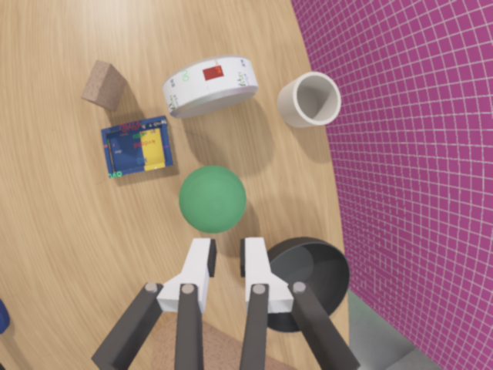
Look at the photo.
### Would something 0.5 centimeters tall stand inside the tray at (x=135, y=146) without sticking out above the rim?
yes

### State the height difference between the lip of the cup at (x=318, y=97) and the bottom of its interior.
approximately 4.6 centimeters

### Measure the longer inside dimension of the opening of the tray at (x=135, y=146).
approximately 6.2 centimeters

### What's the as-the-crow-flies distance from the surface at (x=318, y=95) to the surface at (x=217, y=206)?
approximately 17.7 centimeters

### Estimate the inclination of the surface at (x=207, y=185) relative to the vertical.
approximately 54 degrees

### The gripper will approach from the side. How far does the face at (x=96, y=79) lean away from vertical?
approximately 90 degrees

